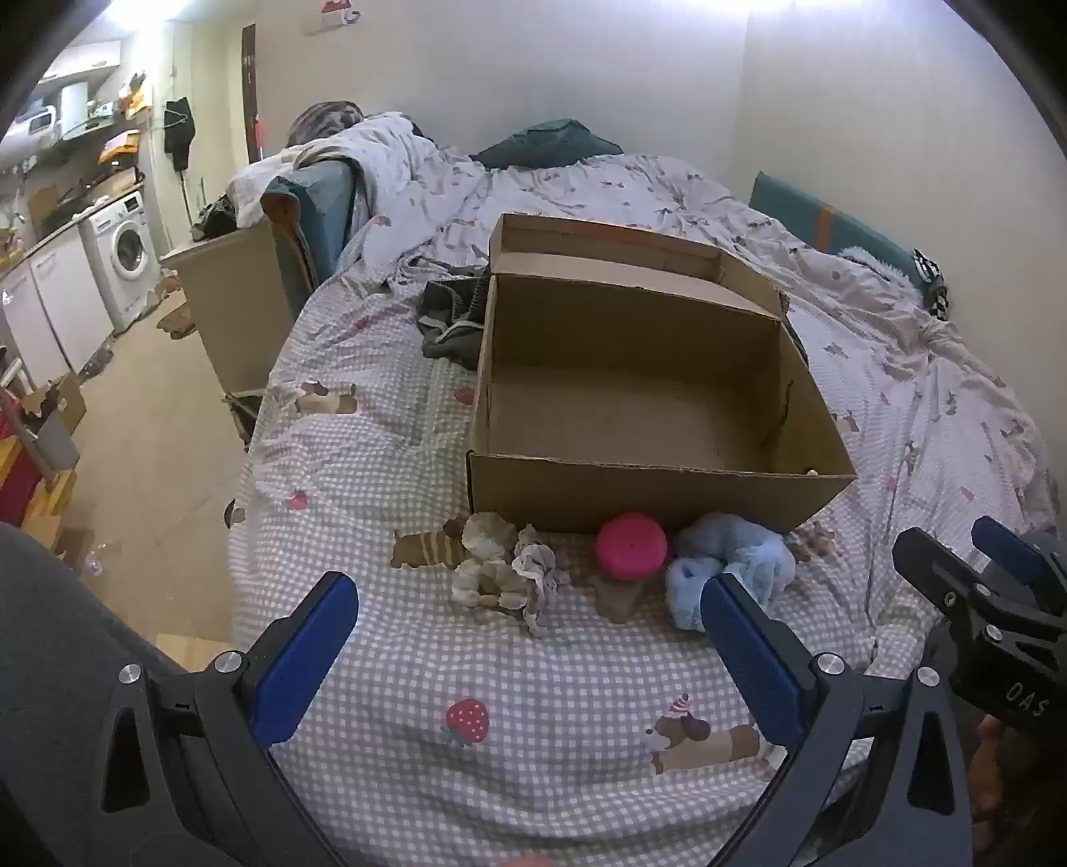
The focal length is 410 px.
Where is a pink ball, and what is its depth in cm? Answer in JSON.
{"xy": [631, 543], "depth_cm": 25.9}
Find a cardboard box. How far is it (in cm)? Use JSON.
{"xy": [642, 374], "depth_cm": 40.7}
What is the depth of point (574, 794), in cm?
16.6
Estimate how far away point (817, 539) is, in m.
0.291
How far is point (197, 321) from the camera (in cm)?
71.7
